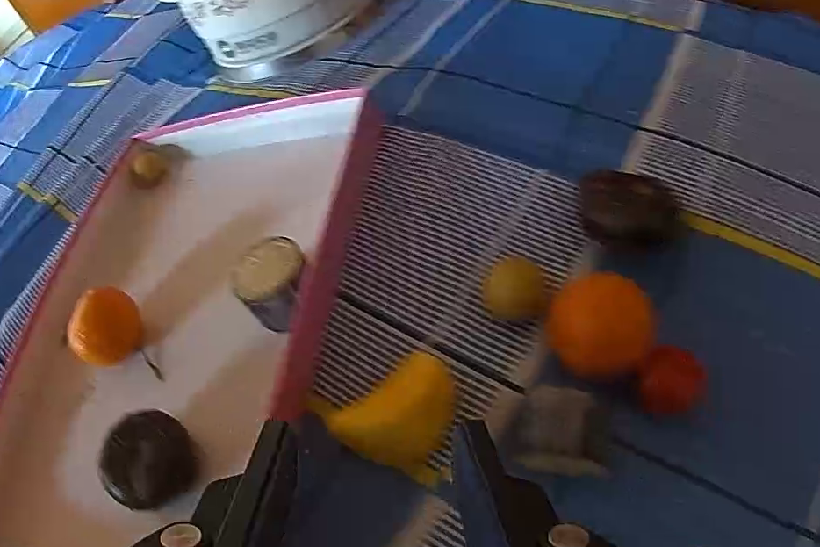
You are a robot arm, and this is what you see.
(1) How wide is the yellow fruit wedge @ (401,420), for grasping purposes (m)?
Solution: Maybe 0.044 m.
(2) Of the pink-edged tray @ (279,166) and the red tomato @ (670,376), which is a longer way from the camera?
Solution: The pink-edged tray is the farther one.
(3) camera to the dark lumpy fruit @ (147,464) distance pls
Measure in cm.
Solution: 20.3 cm or so.
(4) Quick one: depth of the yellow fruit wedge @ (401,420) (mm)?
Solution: The yellow fruit wedge @ (401,420) sits about 185 mm away.
